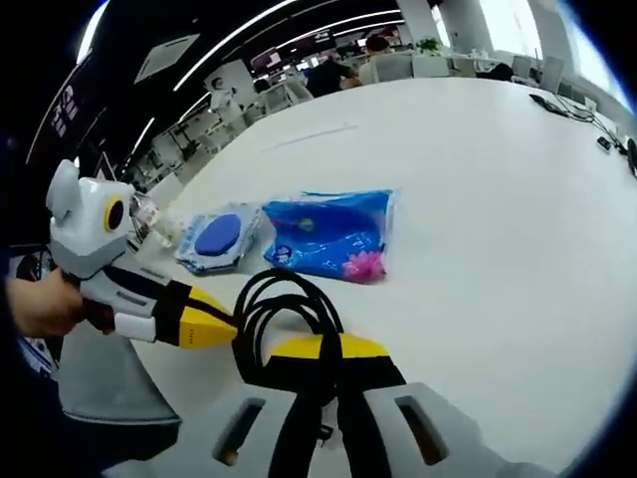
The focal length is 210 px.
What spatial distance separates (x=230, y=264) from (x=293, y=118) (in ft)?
2.30

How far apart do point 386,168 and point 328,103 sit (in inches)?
24.42

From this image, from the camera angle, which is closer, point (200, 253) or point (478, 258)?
point (478, 258)

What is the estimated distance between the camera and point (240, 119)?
2676 mm

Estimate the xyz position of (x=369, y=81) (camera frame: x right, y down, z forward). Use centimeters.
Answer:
(37.2, -143.6, 143.2)

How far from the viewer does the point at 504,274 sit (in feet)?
0.40

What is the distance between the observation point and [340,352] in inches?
3.32

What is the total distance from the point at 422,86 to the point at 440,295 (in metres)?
0.76

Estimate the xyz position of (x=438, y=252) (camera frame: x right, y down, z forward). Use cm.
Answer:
(9.4, 0.8, 16.2)

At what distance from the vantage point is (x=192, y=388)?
150 millimetres

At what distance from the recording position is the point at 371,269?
6.41 inches

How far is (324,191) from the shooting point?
27.9cm

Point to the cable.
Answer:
(284,315)

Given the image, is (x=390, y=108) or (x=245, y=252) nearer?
(x=245, y=252)

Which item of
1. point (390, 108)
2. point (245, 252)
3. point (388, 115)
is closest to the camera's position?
point (245, 252)

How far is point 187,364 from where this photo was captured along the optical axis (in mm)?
172

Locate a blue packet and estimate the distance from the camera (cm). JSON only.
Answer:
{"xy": [333, 239], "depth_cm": 20.3}

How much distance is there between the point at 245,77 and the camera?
361.2 cm

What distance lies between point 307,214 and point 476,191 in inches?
7.33
